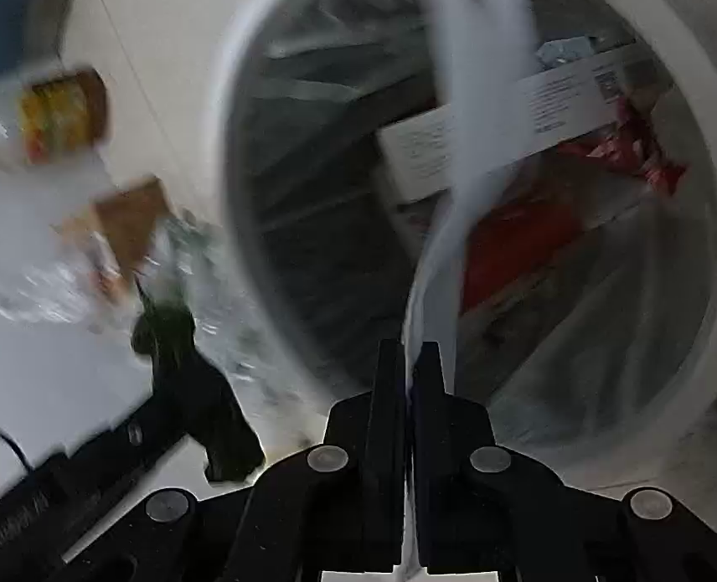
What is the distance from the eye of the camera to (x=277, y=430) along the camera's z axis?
0.77 m

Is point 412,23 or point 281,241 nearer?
point 412,23

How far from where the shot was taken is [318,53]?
0.22m

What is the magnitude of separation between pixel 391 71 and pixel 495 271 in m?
0.14

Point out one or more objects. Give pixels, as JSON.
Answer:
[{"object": "white paper sheet", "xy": [486, 58]}]

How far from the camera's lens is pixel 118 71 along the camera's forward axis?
0.82 m

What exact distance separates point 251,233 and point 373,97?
0.316 feet

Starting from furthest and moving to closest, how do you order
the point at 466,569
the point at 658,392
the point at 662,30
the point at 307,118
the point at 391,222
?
1. the point at 391,222
2. the point at 307,118
3. the point at 658,392
4. the point at 662,30
5. the point at 466,569

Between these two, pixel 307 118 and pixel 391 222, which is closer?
pixel 307 118

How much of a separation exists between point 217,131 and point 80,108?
2.725 ft

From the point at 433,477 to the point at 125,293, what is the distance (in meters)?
0.84

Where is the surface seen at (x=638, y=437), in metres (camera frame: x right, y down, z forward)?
(0.104, 0.059, 0.172)

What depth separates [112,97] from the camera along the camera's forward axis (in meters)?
0.87

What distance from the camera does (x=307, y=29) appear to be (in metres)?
0.21

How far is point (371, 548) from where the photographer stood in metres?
0.07

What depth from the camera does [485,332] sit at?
30.2 centimetres

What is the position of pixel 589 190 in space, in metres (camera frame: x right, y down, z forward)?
(0.153, -0.064, 0.316)

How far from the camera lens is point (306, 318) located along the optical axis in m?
0.28
